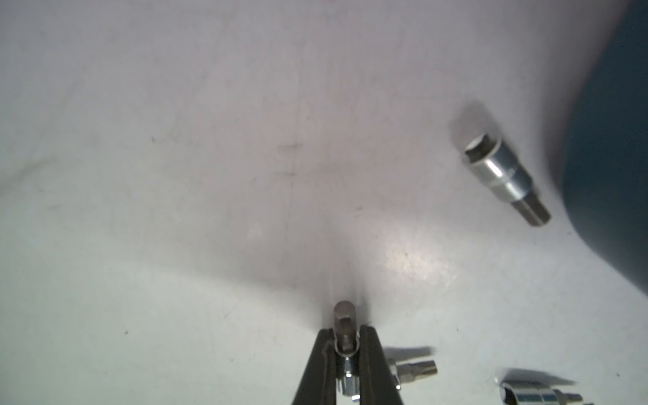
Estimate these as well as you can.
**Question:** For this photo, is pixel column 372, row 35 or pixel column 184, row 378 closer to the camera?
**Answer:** Pixel column 372, row 35.

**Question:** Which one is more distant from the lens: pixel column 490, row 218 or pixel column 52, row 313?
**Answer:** Pixel column 52, row 313.

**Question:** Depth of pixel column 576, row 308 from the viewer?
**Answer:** 88 mm.

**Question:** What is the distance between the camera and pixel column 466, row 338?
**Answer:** 98 mm.

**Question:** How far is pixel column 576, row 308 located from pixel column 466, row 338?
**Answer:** 43 mm.

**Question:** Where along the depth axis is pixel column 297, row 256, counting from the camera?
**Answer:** 84 mm.

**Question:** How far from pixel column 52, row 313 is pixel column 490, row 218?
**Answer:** 165 mm.

